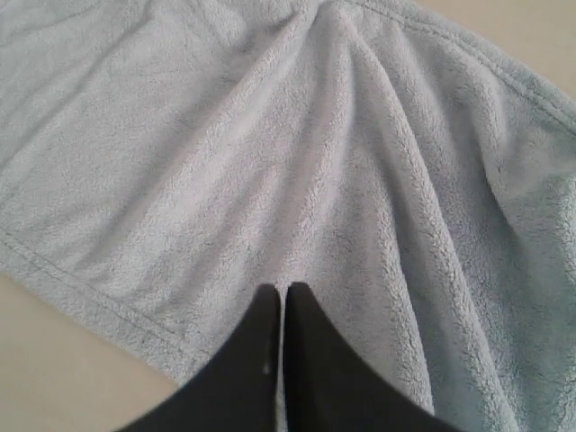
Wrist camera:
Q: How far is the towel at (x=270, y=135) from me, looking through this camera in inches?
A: 13.7
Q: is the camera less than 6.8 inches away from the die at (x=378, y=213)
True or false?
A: No die in this image
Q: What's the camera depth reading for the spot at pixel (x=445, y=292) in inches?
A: 11.0
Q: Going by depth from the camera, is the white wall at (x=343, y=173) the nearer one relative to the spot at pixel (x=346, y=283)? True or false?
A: Not in view
